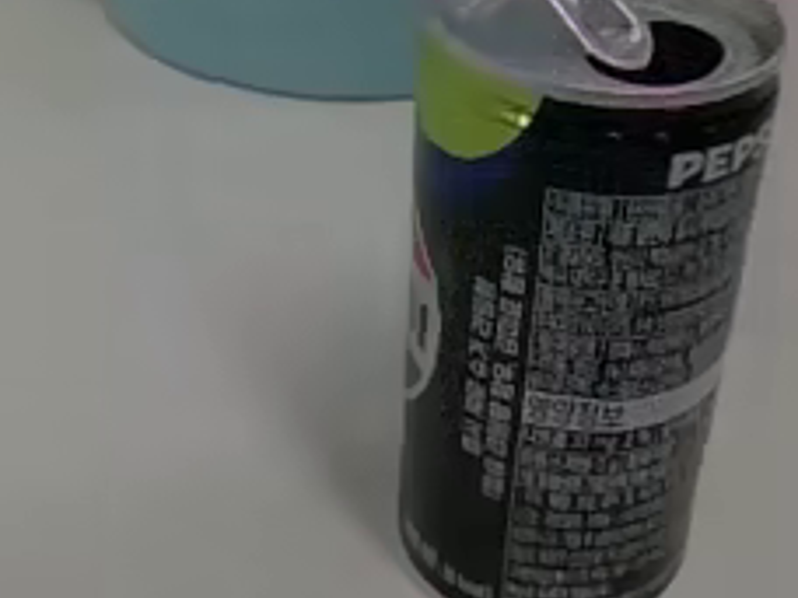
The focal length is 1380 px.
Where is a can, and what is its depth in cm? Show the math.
Pixel: (586, 292)
Edges: (412, 262), (734, 310)
Apparent span = √((734 − 412)² + (310 − 262)²) = 326 px
Real span ≈ 4.9 cm
Distance = focal length × real span ÷ apparent span = 1380 × 4.9 ÷ 326 = 20.7 cm
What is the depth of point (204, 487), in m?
0.256
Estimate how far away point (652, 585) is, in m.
0.233
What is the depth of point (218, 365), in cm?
28.8
